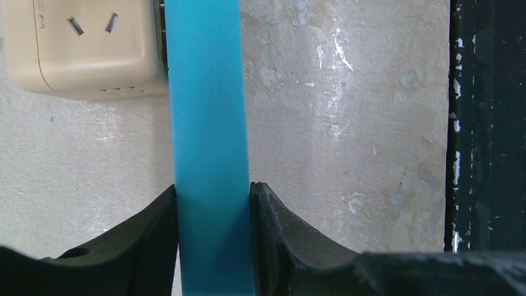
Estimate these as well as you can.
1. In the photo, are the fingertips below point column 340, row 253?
no
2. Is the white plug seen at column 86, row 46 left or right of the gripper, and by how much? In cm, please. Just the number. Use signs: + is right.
-4.9
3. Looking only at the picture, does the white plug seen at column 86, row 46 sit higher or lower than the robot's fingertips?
higher
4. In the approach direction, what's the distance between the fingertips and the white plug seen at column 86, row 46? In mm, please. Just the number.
24
